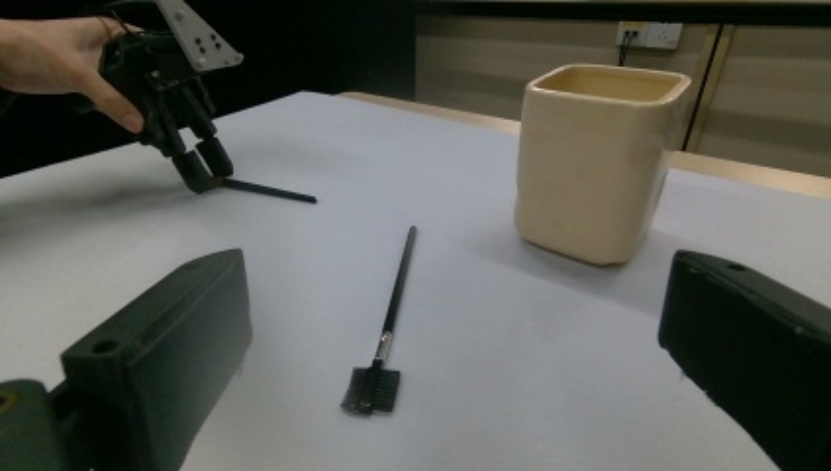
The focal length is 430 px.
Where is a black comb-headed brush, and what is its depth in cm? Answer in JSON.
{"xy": [373, 383], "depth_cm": 21.0}
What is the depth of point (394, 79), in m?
1.381
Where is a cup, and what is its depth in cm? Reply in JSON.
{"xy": [600, 110], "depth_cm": 22.8}
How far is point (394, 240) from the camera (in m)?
0.322
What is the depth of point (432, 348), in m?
0.231
